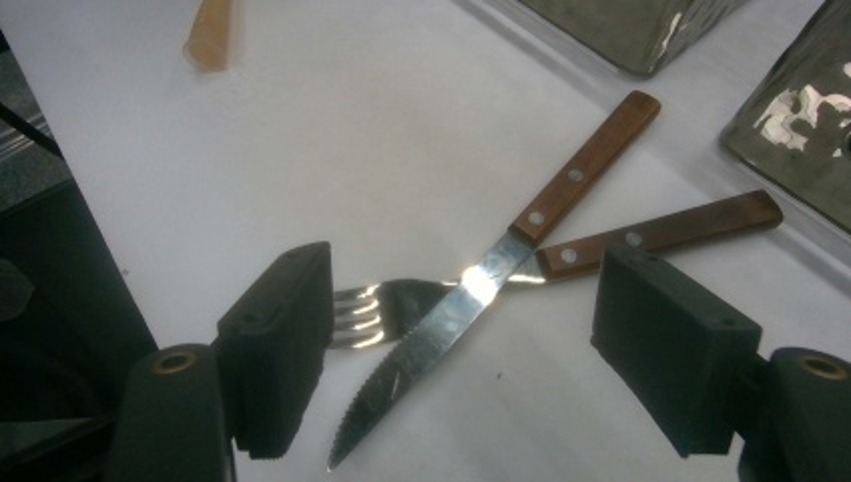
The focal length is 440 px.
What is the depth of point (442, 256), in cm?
18.2
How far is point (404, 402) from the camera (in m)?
0.158
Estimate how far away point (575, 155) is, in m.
0.190
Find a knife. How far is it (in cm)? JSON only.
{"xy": [408, 362], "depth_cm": 15.8}
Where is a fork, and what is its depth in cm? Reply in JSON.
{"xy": [380, 310], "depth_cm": 17.3}
